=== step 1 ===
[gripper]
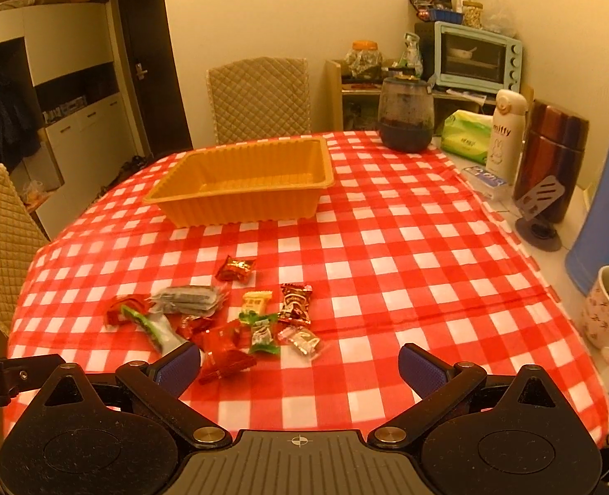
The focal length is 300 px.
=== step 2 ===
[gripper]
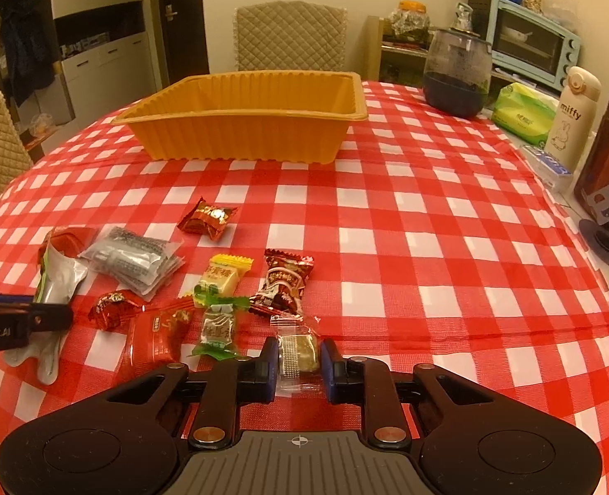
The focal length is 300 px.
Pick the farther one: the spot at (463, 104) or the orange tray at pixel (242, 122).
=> The spot at (463, 104)
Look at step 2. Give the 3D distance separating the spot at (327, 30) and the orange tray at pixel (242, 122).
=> 100.6cm
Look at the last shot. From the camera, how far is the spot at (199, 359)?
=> 16.3cm
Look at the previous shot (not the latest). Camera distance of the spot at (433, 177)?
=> 52.7cm
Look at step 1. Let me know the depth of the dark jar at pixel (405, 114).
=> 58.3cm
